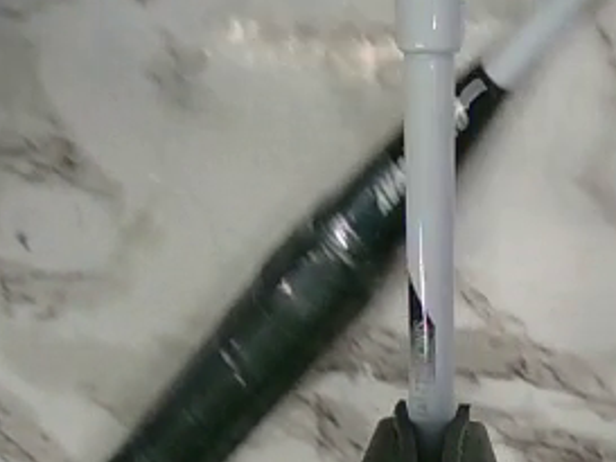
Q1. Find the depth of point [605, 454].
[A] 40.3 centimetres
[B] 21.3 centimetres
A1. [B]

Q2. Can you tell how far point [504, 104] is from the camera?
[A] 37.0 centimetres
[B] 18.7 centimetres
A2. [B]

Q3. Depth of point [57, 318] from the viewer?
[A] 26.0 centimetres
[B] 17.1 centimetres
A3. [A]

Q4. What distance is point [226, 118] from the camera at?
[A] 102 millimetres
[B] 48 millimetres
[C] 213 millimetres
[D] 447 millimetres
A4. [C]

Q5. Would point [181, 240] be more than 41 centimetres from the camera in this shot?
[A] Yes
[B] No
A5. [B]

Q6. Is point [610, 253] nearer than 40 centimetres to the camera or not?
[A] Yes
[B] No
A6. [A]

